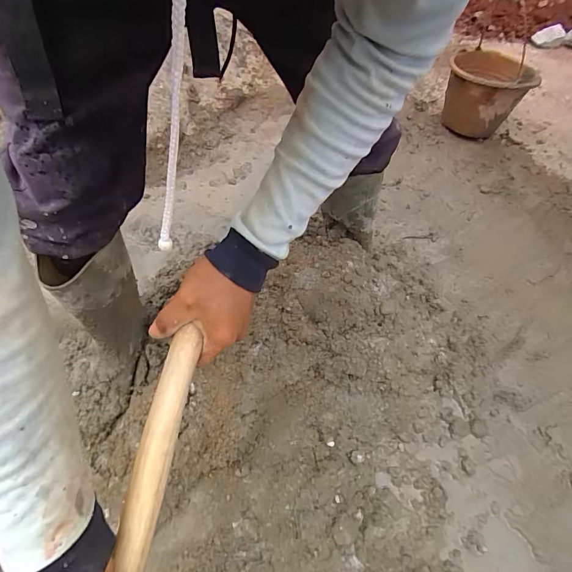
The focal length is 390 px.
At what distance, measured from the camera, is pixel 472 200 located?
1.135 meters

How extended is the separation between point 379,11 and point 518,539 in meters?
0.830

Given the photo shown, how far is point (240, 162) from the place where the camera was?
48.03 inches

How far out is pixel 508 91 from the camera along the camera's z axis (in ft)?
3.704

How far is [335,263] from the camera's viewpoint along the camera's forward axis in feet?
2.537

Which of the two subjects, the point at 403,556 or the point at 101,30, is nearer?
the point at 101,30

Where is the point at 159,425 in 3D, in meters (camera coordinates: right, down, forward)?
(-0.115, 0.127, 0.354)

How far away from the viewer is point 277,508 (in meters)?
0.660

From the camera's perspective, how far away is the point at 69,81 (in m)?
0.387

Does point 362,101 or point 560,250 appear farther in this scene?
point 560,250

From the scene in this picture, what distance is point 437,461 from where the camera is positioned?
0.734m

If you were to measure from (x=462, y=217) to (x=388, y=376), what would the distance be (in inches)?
24.69

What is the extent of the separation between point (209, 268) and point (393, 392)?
47.0 cm

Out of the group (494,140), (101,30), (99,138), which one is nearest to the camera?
(101,30)

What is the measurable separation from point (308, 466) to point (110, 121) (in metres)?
0.598

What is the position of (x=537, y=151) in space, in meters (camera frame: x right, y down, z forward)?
(0.828, -0.444, 1.281)

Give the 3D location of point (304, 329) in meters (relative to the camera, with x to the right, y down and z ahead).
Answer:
(0.034, 0.082, 0.737)

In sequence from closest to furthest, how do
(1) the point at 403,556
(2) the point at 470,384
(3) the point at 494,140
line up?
(1) the point at 403,556, (2) the point at 470,384, (3) the point at 494,140

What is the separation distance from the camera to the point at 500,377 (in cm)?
81.6

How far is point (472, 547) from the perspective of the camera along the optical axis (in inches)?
26.31

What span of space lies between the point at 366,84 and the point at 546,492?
0.798 metres

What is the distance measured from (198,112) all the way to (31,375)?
1156 mm

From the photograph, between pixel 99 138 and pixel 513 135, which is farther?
pixel 513 135
